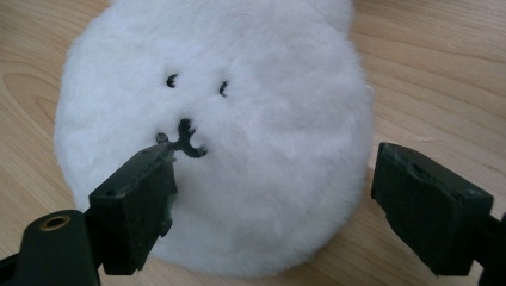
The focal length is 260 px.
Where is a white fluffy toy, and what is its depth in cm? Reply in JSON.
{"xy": [242, 66], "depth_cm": 10.6}
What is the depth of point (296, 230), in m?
0.094
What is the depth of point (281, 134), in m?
0.098
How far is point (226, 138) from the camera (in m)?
0.104
